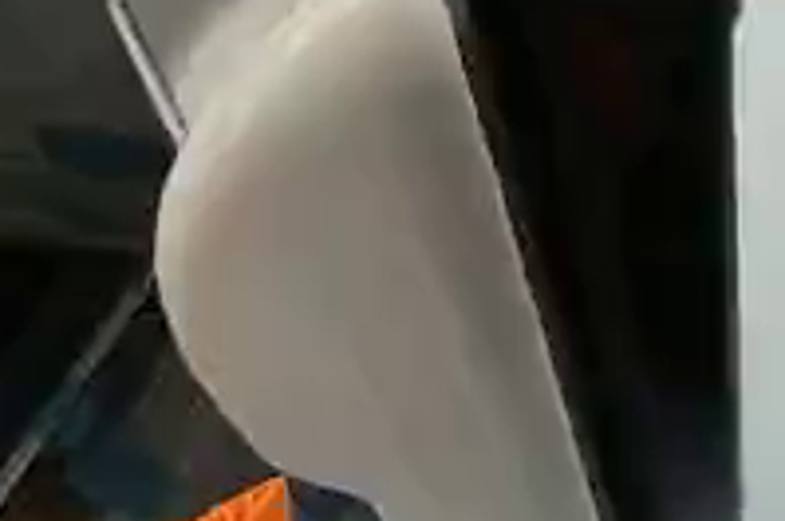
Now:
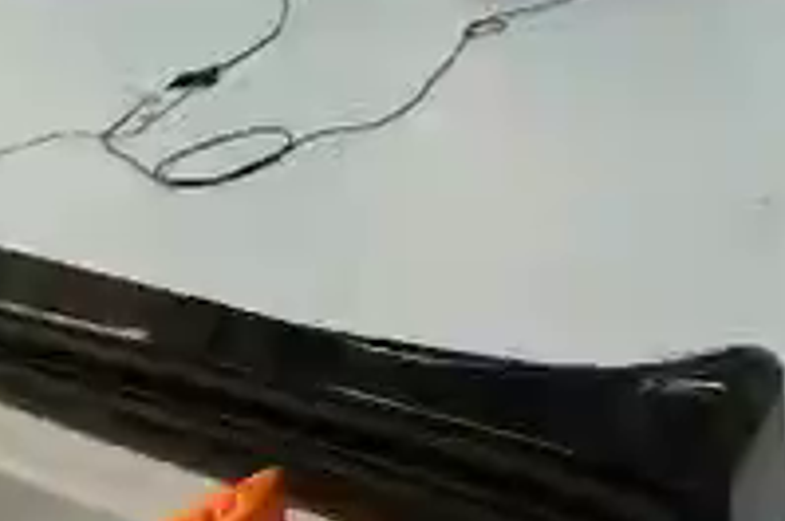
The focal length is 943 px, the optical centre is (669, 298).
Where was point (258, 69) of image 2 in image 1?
out of view
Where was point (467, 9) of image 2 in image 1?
out of view
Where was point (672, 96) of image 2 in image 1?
out of view
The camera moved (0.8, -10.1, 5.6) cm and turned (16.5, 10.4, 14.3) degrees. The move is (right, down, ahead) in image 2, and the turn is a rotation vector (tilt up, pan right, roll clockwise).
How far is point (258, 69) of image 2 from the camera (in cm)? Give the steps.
Same point in image 1: out of view, so can't triangulate
Depth by eye: about 274.6 cm
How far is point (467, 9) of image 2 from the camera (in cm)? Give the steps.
Same point in image 1: out of view, so can't triangulate
Depth by eye: about 294.6 cm
